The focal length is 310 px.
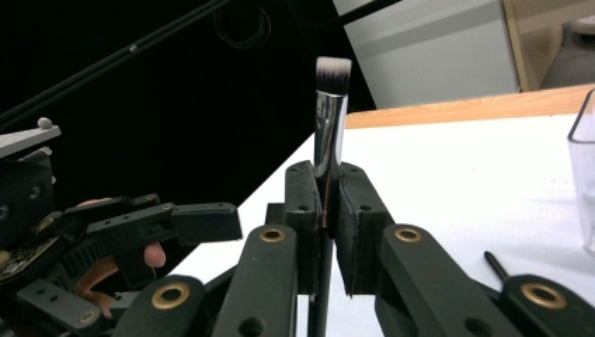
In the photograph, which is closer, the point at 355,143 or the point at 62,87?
the point at 355,143

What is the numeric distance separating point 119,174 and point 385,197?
1.070m

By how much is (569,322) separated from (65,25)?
1361 millimetres

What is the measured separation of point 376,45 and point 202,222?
1.634 m

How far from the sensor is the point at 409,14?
139.5cm

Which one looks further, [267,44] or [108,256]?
[267,44]

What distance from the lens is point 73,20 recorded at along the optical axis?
1.028m

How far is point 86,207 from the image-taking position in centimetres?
18.9

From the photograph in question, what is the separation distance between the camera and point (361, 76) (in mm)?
1584

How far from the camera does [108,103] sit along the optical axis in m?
1.094

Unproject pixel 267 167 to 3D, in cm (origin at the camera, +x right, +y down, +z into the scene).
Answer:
(-14.8, -0.2, 154.6)

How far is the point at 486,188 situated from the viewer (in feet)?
1.010

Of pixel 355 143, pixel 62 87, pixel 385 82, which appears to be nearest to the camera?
pixel 355 143

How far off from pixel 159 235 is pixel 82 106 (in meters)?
1.109

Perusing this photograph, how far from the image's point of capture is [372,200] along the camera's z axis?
0.271ft

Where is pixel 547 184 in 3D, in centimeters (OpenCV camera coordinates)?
(22.9, 1.5, 27.6)

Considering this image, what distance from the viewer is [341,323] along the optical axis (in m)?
0.270
